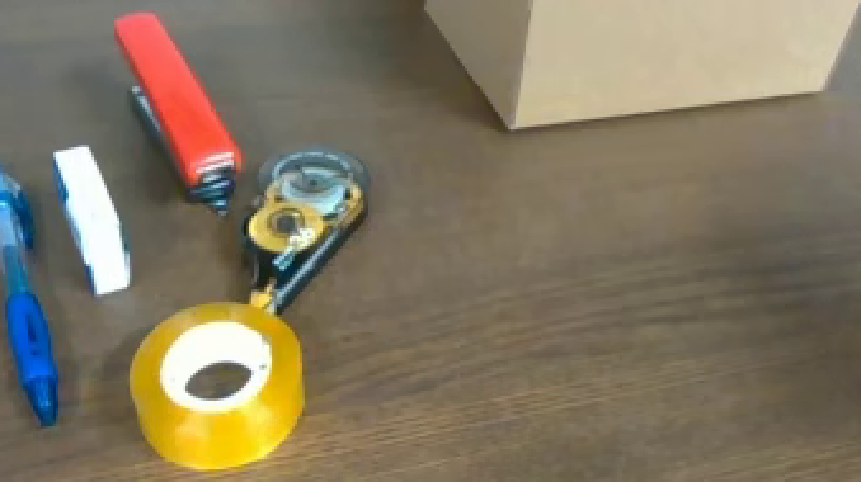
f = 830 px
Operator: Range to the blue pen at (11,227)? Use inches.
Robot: About 12.3in.
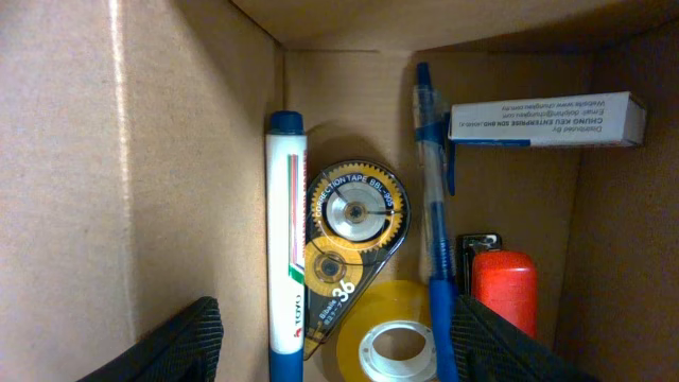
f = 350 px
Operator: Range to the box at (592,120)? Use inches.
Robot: About 3.9in.
